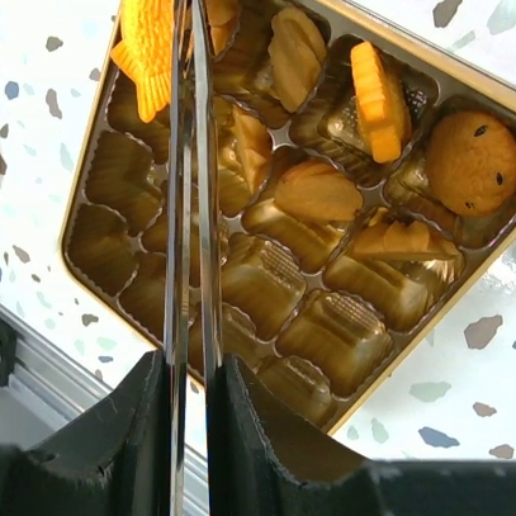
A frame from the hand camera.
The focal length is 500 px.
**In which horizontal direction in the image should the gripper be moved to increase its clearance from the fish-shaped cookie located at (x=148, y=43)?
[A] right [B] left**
A

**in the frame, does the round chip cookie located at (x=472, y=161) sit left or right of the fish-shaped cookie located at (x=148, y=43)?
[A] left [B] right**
B

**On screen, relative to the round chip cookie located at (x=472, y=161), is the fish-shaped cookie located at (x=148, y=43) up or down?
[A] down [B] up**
B

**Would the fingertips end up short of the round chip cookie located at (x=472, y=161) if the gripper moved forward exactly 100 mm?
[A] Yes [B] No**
B

